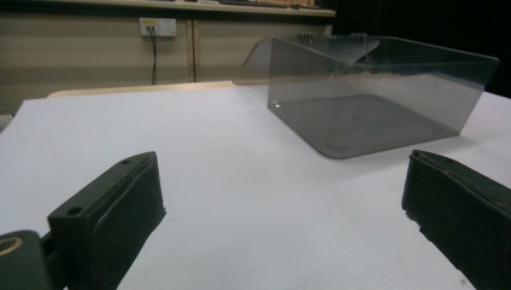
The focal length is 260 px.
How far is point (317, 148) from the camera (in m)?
0.281
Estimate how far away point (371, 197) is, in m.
0.225
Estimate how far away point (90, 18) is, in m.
1.156
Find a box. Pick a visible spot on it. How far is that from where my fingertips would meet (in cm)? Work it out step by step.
Where the fingertips would meet: at (278, 162), depth: about 11.4 cm
Box: at (368, 91), depth: about 23.8 cm
Forward = object depth - fingertip depth = 23.8 - 11.4 = 12.4 cm
Right of the fingertips: about 9.3 cm
Down from the fingertips: about -5.7 cm
Distance = sqrt(forward^2 + right^2 + down^2) = sqrt(12.4^2 + 9.3^2 + (-5.7)^2) = 16.5 cm
